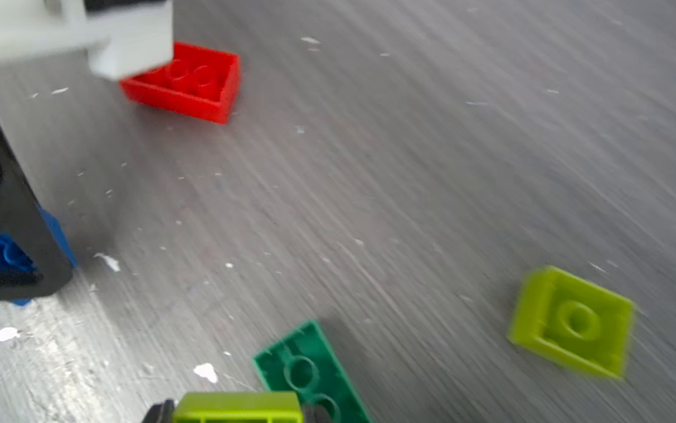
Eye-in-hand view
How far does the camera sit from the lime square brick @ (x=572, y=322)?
About 187 mm.
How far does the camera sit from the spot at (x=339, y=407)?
About 158 mm.
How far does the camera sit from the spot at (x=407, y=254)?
About 205 mm.
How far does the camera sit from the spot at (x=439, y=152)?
About 226 mm.
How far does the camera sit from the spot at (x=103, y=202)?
About 189 mm.
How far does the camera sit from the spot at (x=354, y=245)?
About 202 mm.
